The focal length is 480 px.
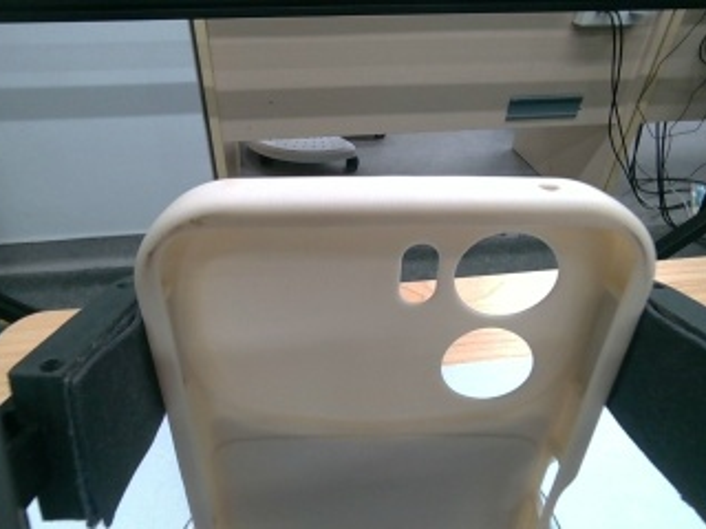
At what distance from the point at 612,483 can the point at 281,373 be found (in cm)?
20.3

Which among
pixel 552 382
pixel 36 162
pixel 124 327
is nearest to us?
pixel 124 327

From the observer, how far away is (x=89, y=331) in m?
0.068

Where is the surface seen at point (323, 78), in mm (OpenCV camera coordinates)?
(-77, -473, 1205)

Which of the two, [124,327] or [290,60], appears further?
[290,60]

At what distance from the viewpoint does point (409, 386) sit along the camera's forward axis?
89mm

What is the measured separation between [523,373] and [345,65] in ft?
3.578

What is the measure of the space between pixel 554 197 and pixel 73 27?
1247mm

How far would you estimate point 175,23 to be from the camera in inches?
40.90

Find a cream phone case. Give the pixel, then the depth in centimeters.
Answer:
(391, 364), 8.6 centimeters

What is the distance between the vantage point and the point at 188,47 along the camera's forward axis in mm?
1075

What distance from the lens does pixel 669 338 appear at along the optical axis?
0.253 feet

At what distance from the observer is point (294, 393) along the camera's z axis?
0.087m

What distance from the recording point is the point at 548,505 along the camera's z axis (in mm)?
107

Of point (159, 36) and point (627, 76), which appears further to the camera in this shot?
point (627, 76)

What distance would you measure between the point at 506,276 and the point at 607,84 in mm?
1249

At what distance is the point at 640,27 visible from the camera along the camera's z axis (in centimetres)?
126.1

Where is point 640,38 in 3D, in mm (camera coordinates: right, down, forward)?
(754, -594, 1282)
